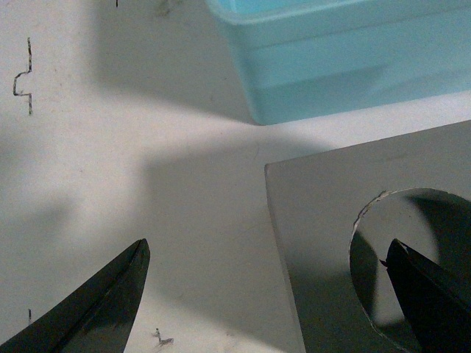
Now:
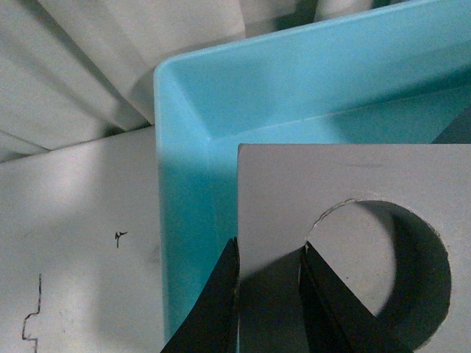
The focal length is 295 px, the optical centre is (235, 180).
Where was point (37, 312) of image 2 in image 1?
[29, 71]
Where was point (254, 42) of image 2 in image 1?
out of view
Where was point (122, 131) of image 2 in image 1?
out of view
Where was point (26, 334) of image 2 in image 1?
[17, 90]
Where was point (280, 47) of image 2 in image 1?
out of view
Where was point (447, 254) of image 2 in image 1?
out of view
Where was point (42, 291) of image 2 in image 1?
[31, 54]
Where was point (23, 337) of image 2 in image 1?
[15, 93]
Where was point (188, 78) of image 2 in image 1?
out of view
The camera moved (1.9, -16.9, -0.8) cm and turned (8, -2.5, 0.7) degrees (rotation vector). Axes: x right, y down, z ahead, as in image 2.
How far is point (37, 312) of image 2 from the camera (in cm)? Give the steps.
In image 1: (29, 71)
Lens distortion: small
Without the rotation = (29, 71) rotated by (-8, 2.5, -0.7) degrees = (54, 120)
Shift in y = 120 - 312 = -192 px
Pixels from centre = 120 - 180 = -60 px
Depth = (focal length * move down - pixels from centre * move ahead) / shift = (295 * (-16.9) - (-60) * (-0.8)) / (-192) = (-4985.5 - 48) / (-192) = -5033.5 / (-192) = 26.2 cm
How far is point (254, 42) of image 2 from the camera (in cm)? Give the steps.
In image 1: out of view, so can't triangulate
Depth by eye: about 19.8 cm
